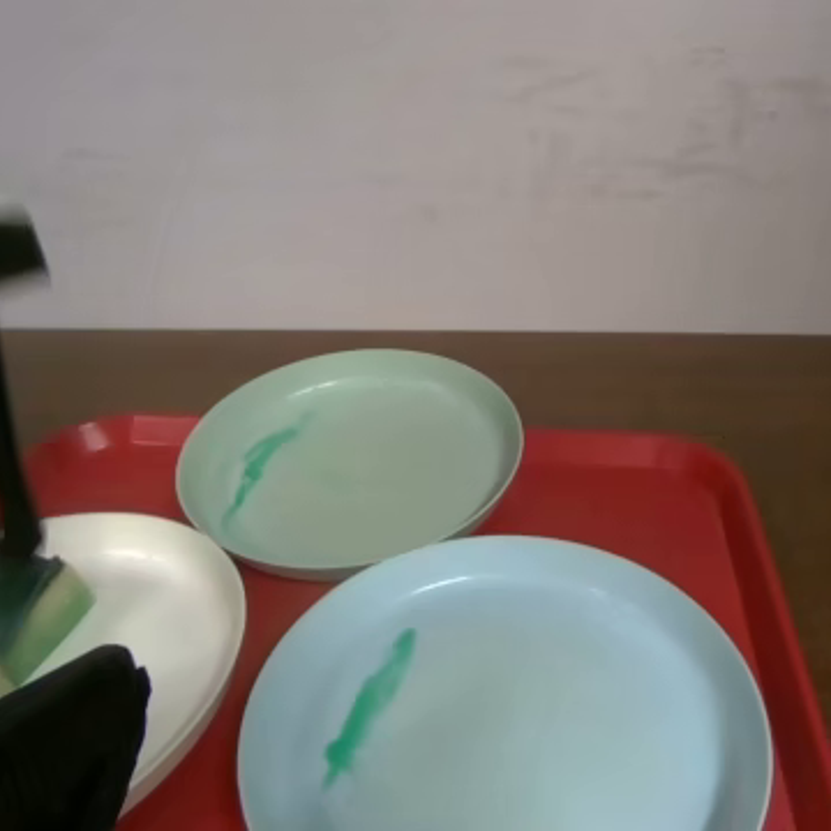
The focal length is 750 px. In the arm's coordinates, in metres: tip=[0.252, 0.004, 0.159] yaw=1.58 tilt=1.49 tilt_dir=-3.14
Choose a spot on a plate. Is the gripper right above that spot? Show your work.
Plate: pixel (506, 691)
Spot straight below the gripper: below the picture
Error right in the picture ≈ 0.001 m
Error up in the picture ≈ 0.140 m
Picture right, in the arm's axes = (cos(yaw), sin(yaw)) = (cos(1.58), sin(1.58)) = (-0.009, 1.000)
Picture up, in the arm's axes = (-sin(yaw), cos(yaw)) = (-1.000, -0.009)
Move = error right · picture right + error up · picture up = 0.001 · (-0.009, 1.000) + 0.140 · (-1.000, -0.009) = (-0.140, 0.000) m
New position = tip + move = (0.252, 0.004) + (-0.140, 0.000) = (0.112, 0.004) m
Distance to move = √((-0.140)² + 0.000²) = 0.140 m
Lined up (within 0.02 m)? 0.140 ≥ 0.02, so no
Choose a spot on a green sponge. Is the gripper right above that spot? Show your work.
Green sponge: pixel (24, 599)
Spot straight below the gripper: below the picture
Error right in the picture ≈ -0.197 m
Error up in the picture ≈ 0.165 m
Picture right, in the arm's axes = (cos(yaw), sin(yaw)) = (cos(1.58), sin(1.58)) = (-0.009, 1.000)
Picture up, in the arm's axes = (-sin(yaw), cos(yaw)) = (-1.000, -0.009)
Move = error right · picture right + error up · picture up = -0.197 · (-0.009, 1.000) + 0.165 · (-1.000, -0.009) = (-0.163, -0.198) m
New position = tip + move = (0.252, 0.004) + (-0.163, -0.198) = (0.089, -0.194) m
Distance to move = √((-0.163)² + (-0.198)²) = 0.256 m
Lined up (within 0.02 m)? 0.256 ≥ 0.02, so no
